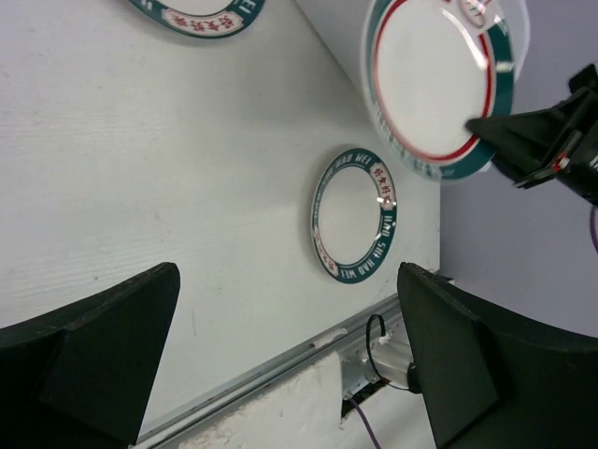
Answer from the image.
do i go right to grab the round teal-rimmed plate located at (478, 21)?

yes

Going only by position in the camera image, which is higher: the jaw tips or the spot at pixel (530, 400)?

the jaw tips

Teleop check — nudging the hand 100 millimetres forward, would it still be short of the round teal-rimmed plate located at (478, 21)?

yes

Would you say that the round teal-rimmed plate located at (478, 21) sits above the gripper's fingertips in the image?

yes

